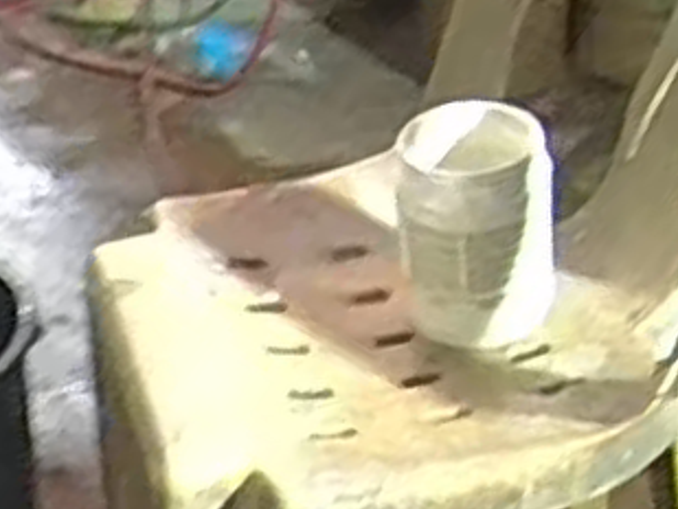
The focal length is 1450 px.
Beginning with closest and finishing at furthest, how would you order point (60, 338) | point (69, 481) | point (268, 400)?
point (268, 400) → point (69, 481) → point (60, 338)

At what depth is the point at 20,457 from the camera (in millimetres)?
1315

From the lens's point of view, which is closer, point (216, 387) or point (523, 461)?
point (523, 461)

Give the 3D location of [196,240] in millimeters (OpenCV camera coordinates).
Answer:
(-104, -10, 1054)

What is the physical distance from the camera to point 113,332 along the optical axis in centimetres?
98.5

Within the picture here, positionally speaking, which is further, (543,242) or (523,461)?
(543,242)

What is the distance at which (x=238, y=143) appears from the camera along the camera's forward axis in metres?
2.046

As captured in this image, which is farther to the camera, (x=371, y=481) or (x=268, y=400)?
(x=268, y=400)

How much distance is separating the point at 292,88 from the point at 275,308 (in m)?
1.054

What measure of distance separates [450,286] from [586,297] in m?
0.095

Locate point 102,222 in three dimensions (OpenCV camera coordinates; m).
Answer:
(-0.317, -0.042, 1.935)

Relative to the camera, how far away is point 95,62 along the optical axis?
7.322 ft

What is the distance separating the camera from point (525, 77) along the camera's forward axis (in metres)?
2.025

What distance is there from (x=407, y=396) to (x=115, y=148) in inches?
48.50

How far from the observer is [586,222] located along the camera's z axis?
3.464ft

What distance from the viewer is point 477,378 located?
0.945 metres

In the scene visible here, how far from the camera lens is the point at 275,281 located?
1034 mm

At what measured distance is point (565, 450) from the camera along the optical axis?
826 mm

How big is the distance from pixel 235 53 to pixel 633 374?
4.314 ft

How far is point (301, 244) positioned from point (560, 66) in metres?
1.013

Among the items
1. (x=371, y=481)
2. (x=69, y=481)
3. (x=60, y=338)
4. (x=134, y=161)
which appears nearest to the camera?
(x=371, y=481)

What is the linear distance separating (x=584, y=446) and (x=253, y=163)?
1.279 meters

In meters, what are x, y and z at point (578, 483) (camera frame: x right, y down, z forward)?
(0.140, 0.135, 0.843)
